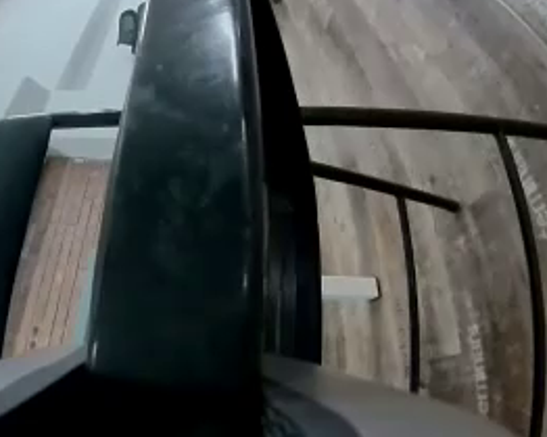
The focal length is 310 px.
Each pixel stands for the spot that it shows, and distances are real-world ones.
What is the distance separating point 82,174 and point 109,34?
1632mm

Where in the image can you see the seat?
[199,139]

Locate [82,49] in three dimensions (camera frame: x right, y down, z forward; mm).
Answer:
(-1487, -1437, 2056)

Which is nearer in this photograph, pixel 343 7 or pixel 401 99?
pixel 401 99

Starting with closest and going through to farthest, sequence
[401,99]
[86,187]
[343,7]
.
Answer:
[401,99]
[343,7]
[86,187]

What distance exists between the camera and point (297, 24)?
1.533m

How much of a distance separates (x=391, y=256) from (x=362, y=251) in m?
0.143

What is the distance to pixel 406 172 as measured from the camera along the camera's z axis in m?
0.825

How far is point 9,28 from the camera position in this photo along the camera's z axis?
1.920 meters

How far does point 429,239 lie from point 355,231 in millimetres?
323

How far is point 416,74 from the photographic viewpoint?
76.4 centimetres

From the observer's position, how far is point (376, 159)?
951mm

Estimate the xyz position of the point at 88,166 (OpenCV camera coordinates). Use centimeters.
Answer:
(-109.7, -31.5, 166.4)

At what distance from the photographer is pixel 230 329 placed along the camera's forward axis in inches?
2.82

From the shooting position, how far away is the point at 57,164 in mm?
1606

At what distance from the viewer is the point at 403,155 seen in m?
0.832

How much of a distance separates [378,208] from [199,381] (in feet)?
3.023
